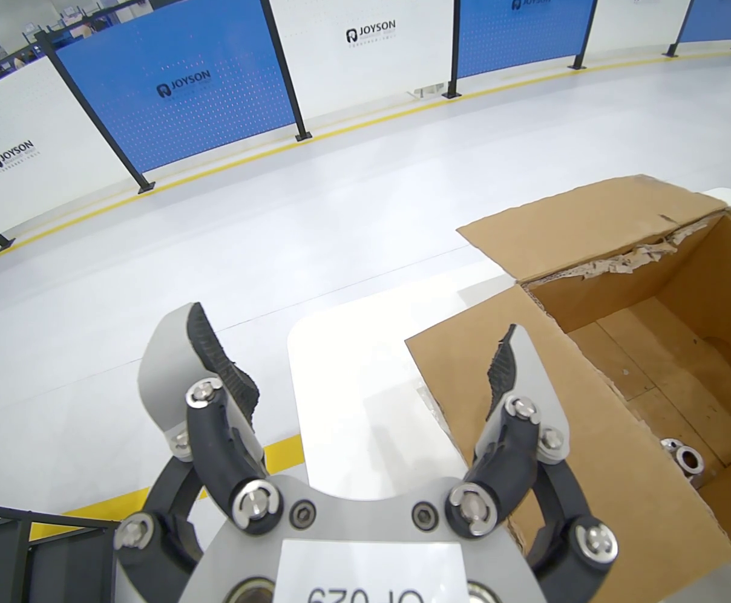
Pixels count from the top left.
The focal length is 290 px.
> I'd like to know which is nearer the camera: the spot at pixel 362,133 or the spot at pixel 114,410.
spot at pixel 114,410
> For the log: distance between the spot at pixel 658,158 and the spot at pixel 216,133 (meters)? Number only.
3.16
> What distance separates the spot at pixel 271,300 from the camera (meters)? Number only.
1.40
